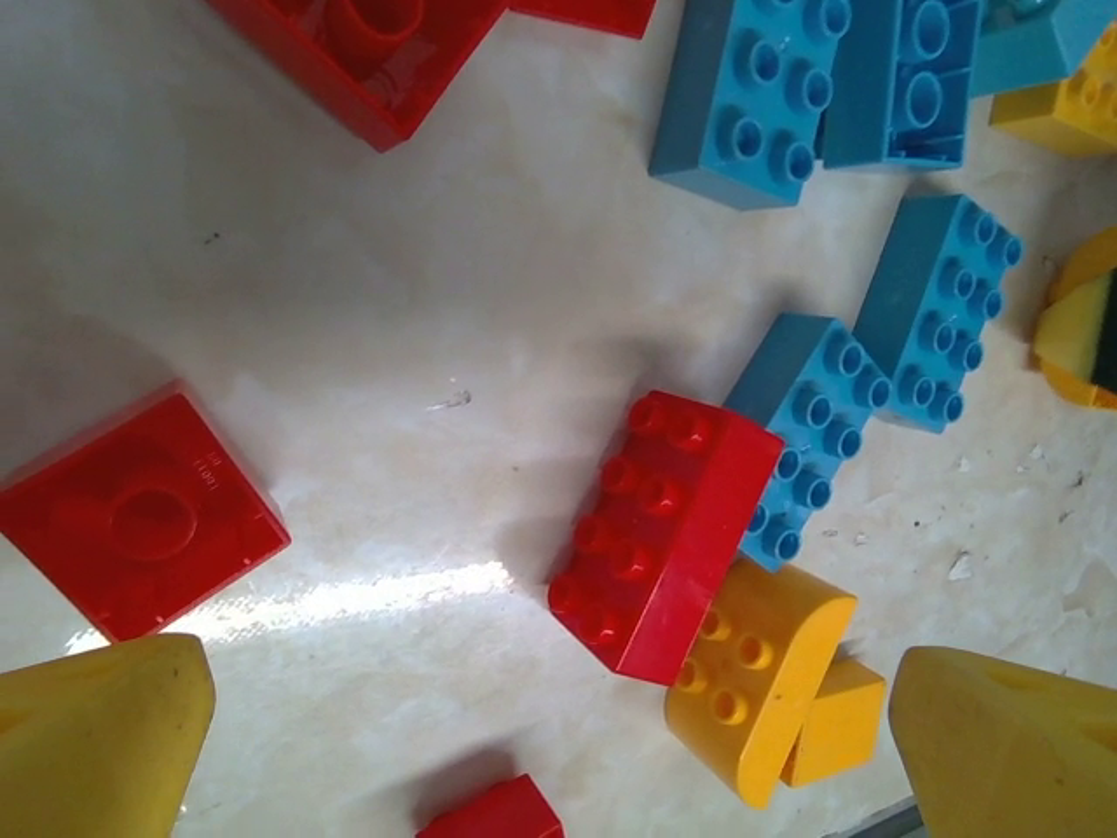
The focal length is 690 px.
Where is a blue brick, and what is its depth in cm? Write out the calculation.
Location: (751, 88)
Edges: (671, 77), (823, 111)
Size in pixels = √((823 - 671)² + (111 - 77)²) = 156 px
Real size ≈ 3.5 cm
Depth = focal length · real size / size in pixels = 690 · 3.5 / 156 = 15.5 cm
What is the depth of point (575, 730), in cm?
19.0
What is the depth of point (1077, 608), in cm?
31.5
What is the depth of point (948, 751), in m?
0.082
